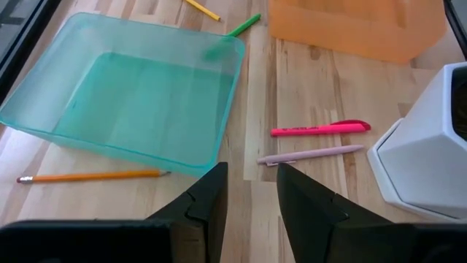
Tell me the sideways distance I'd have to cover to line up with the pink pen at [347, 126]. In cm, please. 14.4cm right, approximately.
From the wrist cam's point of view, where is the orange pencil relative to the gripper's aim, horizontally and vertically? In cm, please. You'd go 16.7cm left and 9.8cm down.
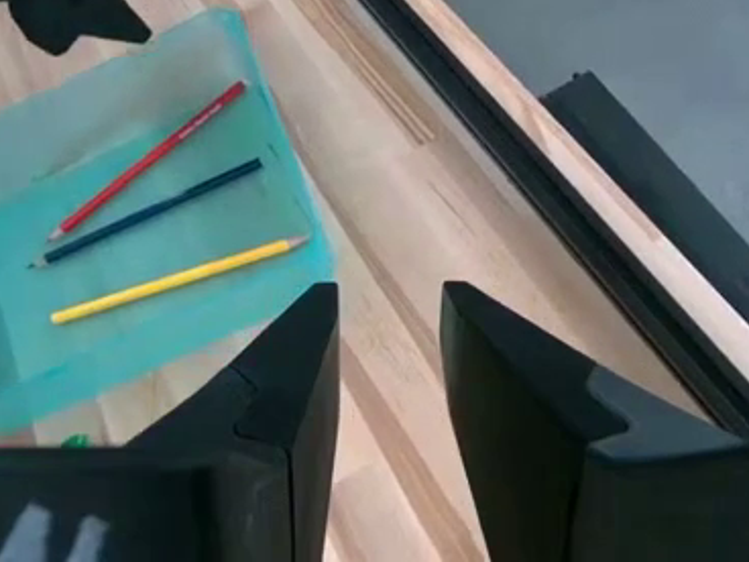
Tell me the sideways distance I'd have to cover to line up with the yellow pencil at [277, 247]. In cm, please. 4.6cm left, approximately.
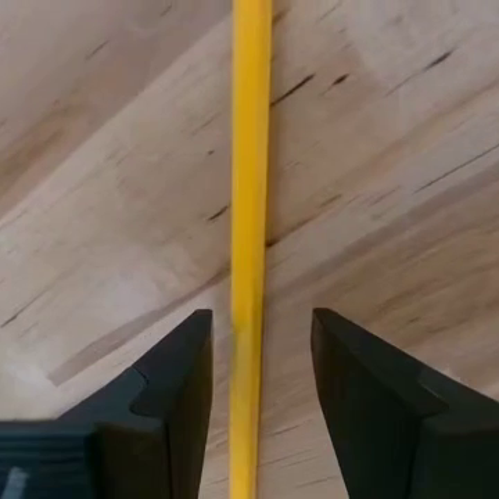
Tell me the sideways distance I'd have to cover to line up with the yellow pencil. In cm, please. 0.5cm left, approximately.
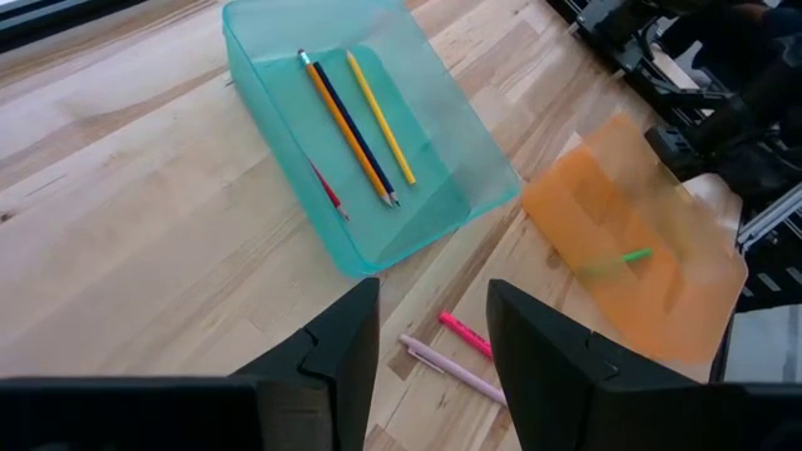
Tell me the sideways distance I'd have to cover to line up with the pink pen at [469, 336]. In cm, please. 5.0cm right, approximately.
